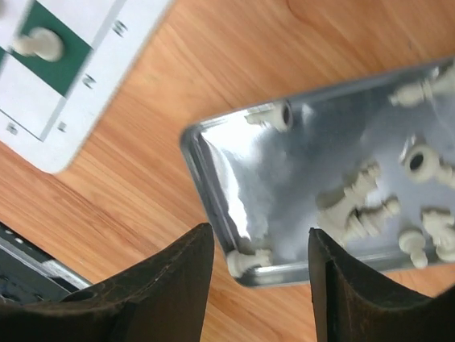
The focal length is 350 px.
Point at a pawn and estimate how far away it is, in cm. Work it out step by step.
Pixel: (42, 43)
Edge pixels: (36, 55), (42, 27)
Span in the image = √((42 − 36)² + (55 − 27)²) = 29 px
Real span ≈ 1.6 cm
Distance = focal length × real span ÷ span in the image = 350 × 1.6 ÷ 29 = 19.3 cm
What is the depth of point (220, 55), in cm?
18.2
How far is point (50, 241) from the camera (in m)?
0.260
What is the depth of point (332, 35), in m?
0.171
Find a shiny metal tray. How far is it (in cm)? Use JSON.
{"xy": [262, 168], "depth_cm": 20.7}
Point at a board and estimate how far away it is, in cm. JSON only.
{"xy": [35, 100], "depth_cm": 20.6}
